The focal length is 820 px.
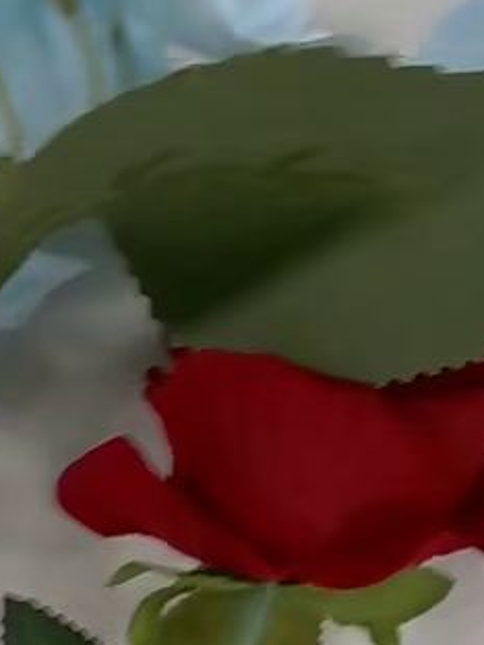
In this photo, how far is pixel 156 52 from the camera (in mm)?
198

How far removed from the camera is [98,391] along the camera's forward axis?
20.1 cm

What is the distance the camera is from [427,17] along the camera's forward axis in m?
0.20

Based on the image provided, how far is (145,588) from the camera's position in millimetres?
203

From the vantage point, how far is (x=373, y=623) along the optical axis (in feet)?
0.67

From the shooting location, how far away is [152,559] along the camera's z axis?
204mm

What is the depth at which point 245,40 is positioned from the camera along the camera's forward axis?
0.657ft
